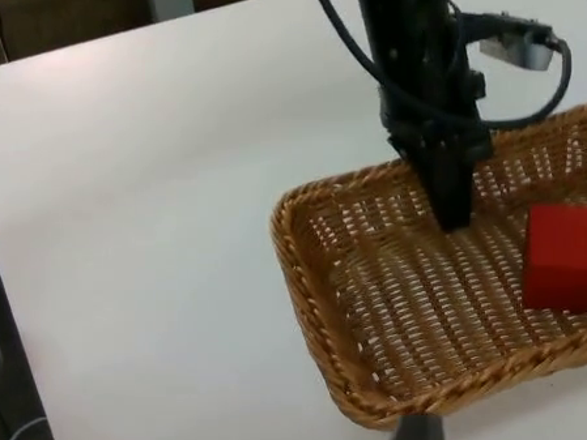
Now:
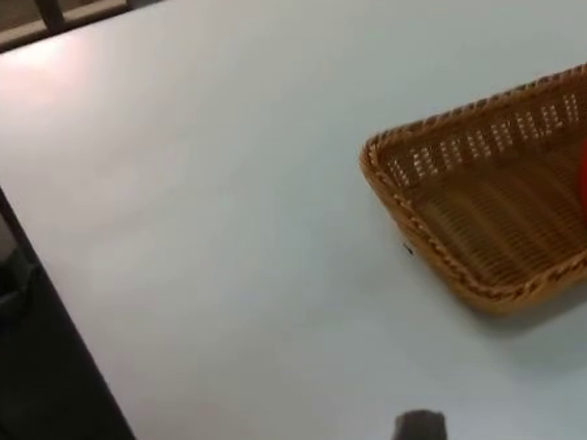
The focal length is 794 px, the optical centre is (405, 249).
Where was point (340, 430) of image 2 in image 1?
out of view
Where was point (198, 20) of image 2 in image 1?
[208, 47]
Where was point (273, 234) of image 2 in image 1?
[255, 321]
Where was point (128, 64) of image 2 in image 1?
[130, 94]
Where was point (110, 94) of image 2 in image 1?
[107, 129]
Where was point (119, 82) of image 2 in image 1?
[118, 116]
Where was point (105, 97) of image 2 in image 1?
[102, 132]
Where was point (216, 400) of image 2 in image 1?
out of view
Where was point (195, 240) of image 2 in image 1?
[174, 320]
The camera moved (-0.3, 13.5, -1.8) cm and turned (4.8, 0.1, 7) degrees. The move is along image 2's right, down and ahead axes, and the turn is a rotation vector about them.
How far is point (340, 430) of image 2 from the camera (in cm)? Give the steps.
Same point in image 1: out of view, so can't triangulate
Estimated depth ≈ 50.9 cm
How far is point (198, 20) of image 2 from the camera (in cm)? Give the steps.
Same point in image 1: (208, 47)
Lens distortion: small
Without the rotation = (208, 47) rotated by (-4.8, -0.1, -7) degrees = (191, 141)
Disparity in y = 141 − 20 = 121 px
Pixels from centre = 141 − 249 = -108 px
Depth = (focal length × move down − pixels from centre × move ahead) / disparity = (794 × 13.5 − (-108) × (-1.8)) / 121 = (10719 − 194.4) / 121 = 10524.6 / 121 = 87.0 cm
